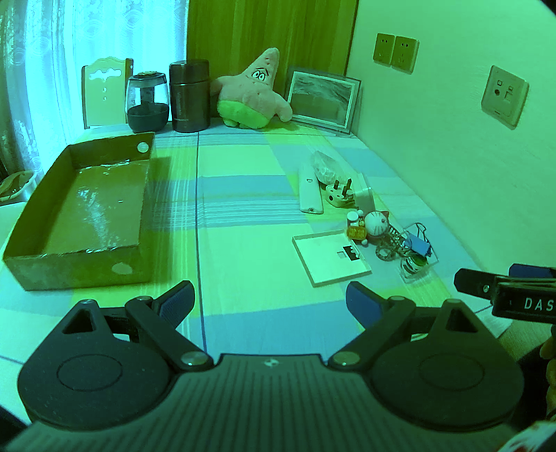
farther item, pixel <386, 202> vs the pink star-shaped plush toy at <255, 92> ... the pink star-shaped plush toy at <255, 92>
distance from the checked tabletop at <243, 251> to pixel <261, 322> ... 0.112m
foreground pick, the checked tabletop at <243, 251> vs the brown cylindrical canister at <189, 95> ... the checked tabletop
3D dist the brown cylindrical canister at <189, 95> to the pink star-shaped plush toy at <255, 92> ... 0.170m
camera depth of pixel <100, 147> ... 0.456m
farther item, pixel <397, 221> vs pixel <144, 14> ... pixel <144, 14>
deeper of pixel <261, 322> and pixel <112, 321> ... pixel <261, 322>
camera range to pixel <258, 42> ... 0.616m
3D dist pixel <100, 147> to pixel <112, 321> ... 0.522m
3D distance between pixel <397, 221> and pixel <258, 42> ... 0.606m
